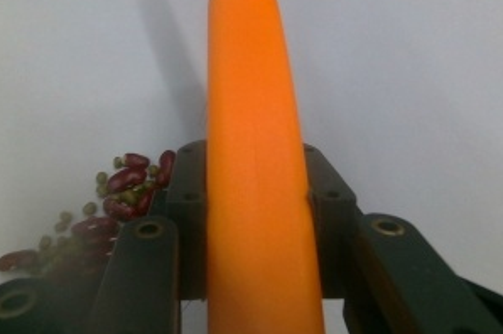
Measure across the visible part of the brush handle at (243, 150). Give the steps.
Physical size ≈ 2.3 cm
Edge pixels: (207, 151), (303, 149)
Size in pixels = √((303 − 207)² + (151 − 149)²) = 96 px
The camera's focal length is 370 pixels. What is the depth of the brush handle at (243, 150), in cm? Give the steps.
Distance = focal length × physical size / size in pixels = 370 × 2.3 / 96 = 8.9 cm
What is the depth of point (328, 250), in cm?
7.7
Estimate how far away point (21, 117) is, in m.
0.167
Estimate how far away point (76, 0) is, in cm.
21.1
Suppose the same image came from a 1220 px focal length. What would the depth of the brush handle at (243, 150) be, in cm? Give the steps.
Distance = focal length × physical size / size in pixels = 1220 × 2.3 / 96 = 29.2 cm
